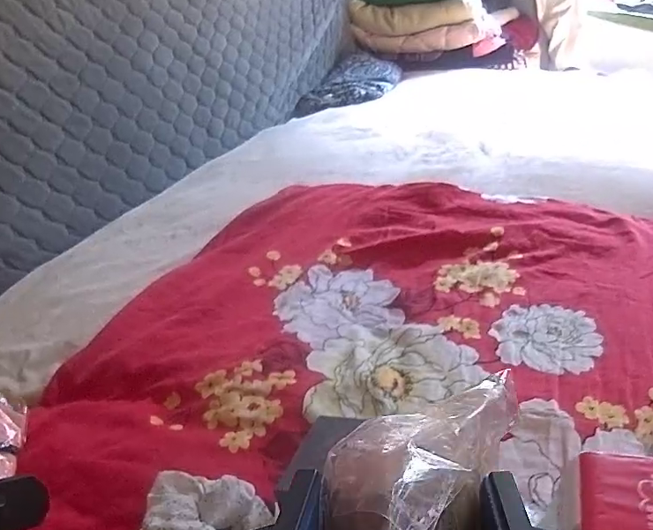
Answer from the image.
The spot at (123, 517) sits 34.4 centimeters from the camera.
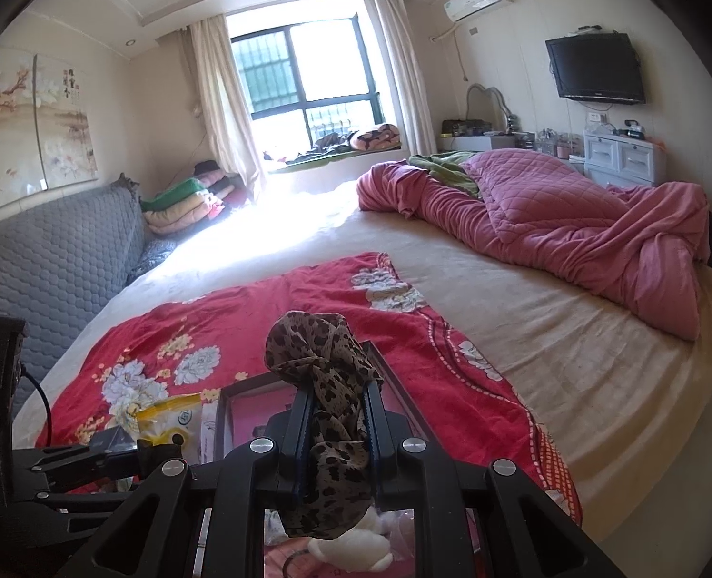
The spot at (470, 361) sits 35.3 centimeters from the camera.
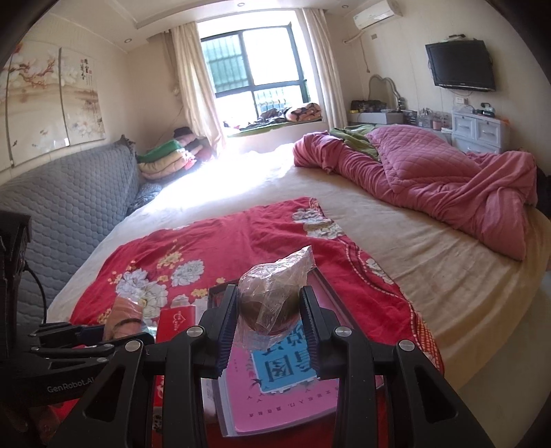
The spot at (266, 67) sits 283.7 centimeters from the camera.
